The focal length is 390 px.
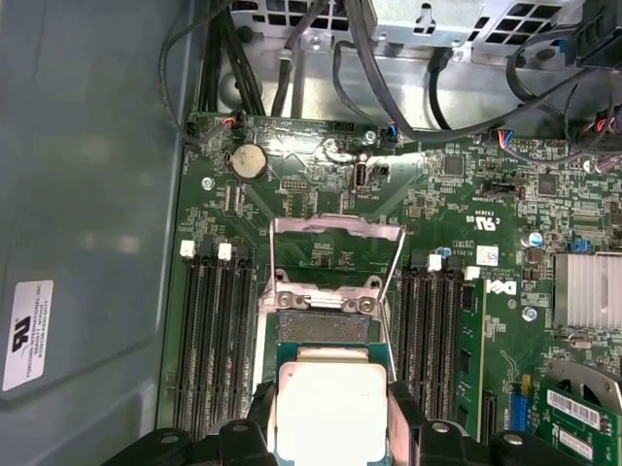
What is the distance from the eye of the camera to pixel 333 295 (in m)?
0.217

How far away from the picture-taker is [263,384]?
14.8 cm

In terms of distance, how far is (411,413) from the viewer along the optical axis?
12.3cm

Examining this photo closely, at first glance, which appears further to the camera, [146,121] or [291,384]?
[146,121]

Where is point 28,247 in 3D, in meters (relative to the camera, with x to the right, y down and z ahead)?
(-0.081, 0.003, 0.110)

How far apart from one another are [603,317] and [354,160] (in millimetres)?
167

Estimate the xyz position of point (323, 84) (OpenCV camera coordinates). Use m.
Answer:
(0.009, -0.099, 0.250)

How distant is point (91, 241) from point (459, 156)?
0.201 metres

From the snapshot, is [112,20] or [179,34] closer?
[112,20]

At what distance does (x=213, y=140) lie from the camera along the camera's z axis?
231mm

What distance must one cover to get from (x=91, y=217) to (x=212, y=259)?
0.081 metres

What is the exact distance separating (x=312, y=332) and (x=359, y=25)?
0.157 m

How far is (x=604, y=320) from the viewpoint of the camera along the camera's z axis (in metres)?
0.215

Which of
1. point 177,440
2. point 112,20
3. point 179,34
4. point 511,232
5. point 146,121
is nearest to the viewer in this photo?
point 177,440

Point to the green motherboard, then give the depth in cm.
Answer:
(457, 185), 23.2 cm

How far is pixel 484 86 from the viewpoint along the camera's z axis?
251mm

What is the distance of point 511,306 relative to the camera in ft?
0.742

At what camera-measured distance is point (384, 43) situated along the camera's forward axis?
0.253 metres
